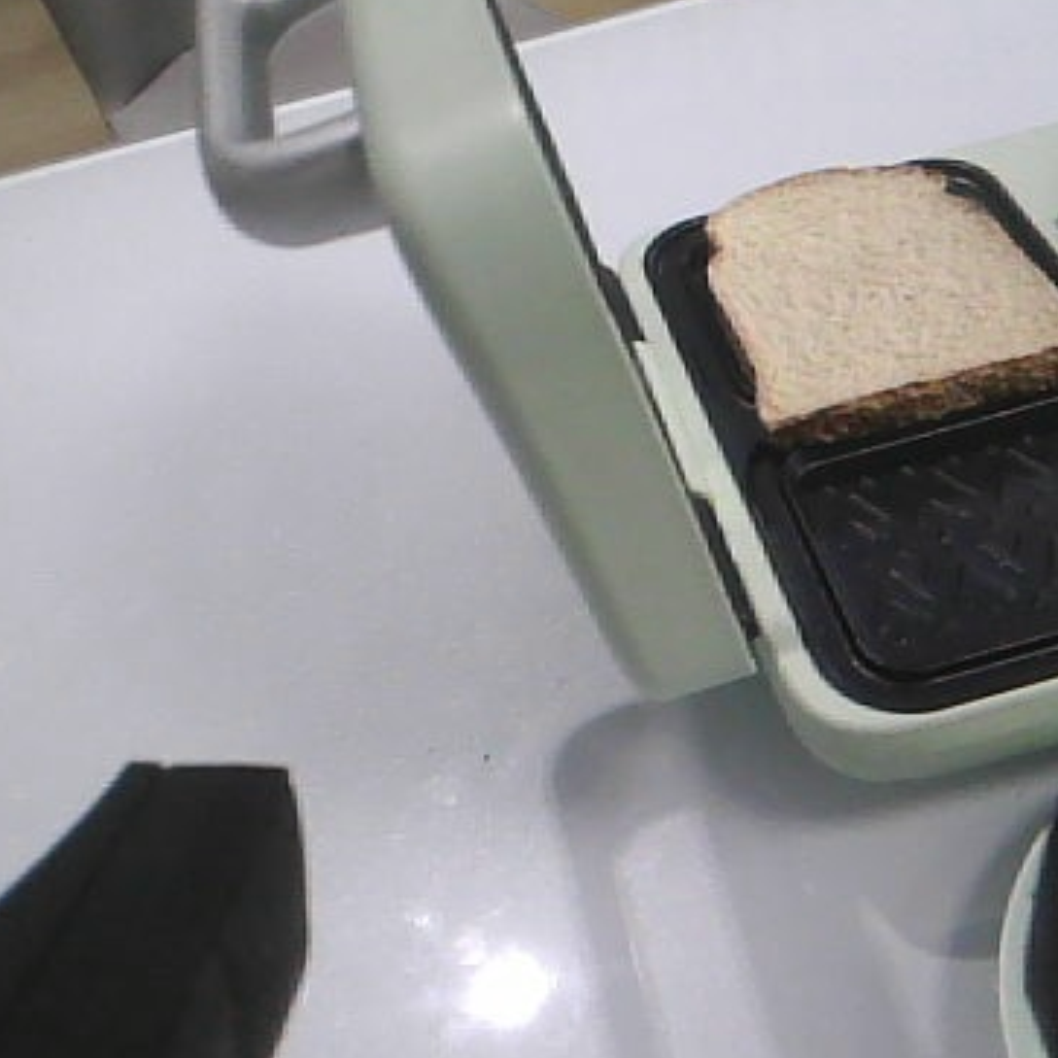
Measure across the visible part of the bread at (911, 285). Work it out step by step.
Real size ≈ 10.3 cm
Edges: (731, 331), (1028, 257)
Size in pixels = √((1028 - 731)² + (331 - 257)²) = 306 px
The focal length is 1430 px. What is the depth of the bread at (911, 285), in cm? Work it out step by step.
Distance from the camera = focal length × real size / size in pixels = 1430 × 10.3 / 306 = 48.1 cm
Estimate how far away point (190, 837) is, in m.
0.096
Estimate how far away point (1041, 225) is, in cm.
51.3
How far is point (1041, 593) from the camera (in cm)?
40.3
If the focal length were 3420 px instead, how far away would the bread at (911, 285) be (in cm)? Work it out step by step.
Distance from the camera = focal length × real size / size in pixels = 3420 × 10.3 / 306 = 115.1 cm
